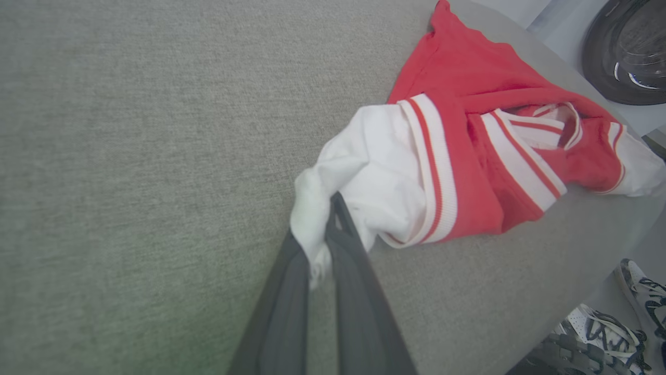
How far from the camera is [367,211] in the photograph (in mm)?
102

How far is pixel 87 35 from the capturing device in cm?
13.3

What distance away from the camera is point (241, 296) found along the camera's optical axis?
10.2cm

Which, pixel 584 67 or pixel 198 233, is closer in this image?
pixel 198 233

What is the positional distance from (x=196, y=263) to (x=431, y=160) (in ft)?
0.37

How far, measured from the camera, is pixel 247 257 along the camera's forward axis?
10.9cm

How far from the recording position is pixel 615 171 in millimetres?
212

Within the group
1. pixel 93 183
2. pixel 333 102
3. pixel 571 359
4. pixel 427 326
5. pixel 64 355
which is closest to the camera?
pixel 64 355

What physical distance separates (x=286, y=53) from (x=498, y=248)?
0.19 m

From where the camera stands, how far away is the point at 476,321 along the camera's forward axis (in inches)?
5.54

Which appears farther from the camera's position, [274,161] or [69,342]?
[274,161]

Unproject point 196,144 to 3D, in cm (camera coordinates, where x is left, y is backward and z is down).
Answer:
(6.7, -12.3, -1.7)

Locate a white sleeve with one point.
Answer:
(375, 177)

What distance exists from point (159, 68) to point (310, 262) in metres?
0.14

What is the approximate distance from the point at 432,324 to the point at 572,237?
16.3 centimetres

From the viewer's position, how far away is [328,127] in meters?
0.15

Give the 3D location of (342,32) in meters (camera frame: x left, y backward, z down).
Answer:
(-0.008, -0.213, -0.125)

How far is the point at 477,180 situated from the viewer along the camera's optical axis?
125 mm
